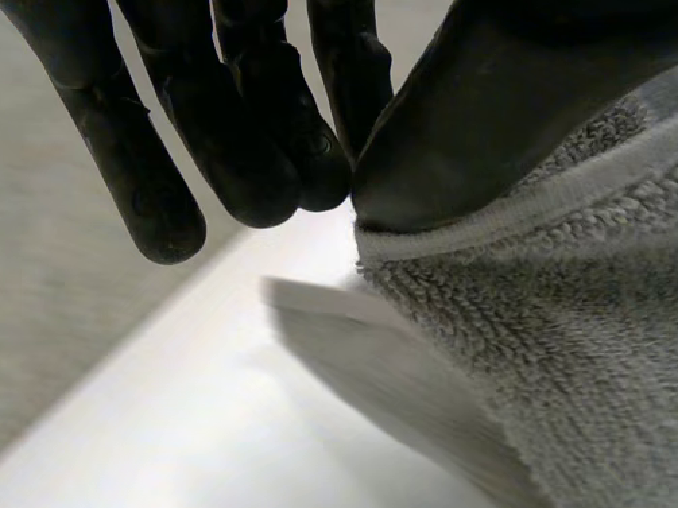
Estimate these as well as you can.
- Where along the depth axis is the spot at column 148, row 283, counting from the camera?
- 60.0 centimetres
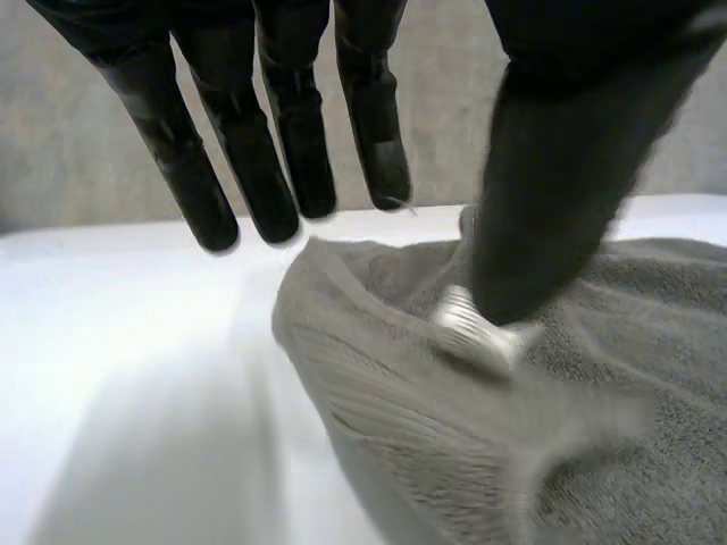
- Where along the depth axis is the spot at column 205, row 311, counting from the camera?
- 35.3 centimetres
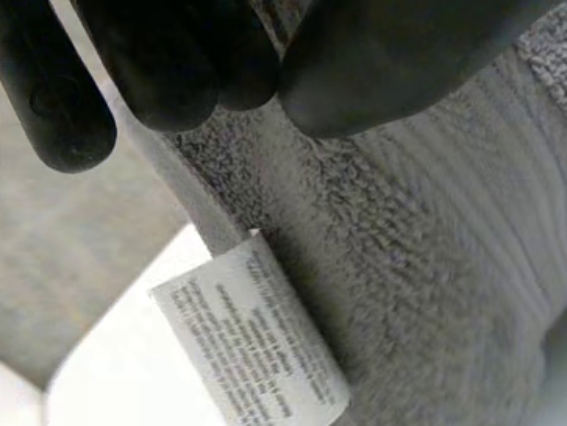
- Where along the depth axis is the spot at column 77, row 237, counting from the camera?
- 67.4 centimetres
